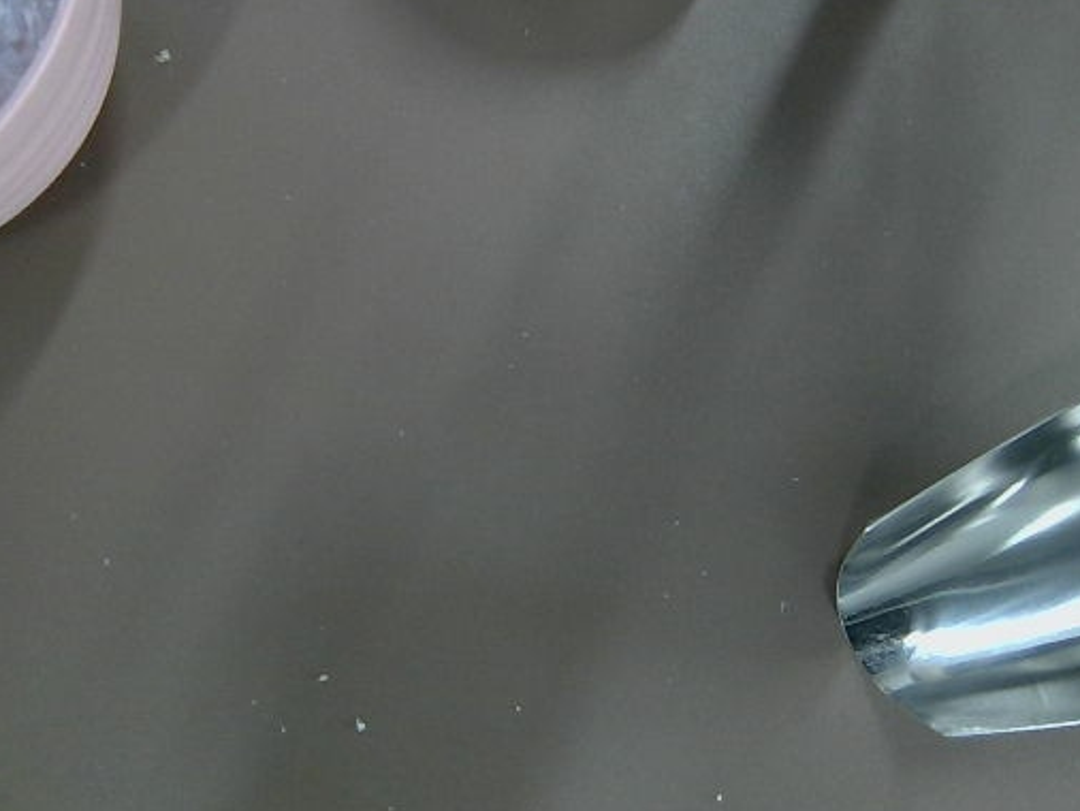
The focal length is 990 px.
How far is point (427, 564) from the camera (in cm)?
33.2
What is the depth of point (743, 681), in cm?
32.7
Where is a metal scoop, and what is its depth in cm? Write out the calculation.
Pixel: (1055, 587)
Edge pixels: (1031, 430), (1065, 724)
Size in pixels = √((1065 − 1031)² + (724 − 430)²) = 296 px
True size ≈ 9.2 cm
Distance from the camera = focal length × true size / size in pixels = 990 × 9.2 / 296 = 30.8 cm
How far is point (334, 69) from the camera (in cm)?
36.7
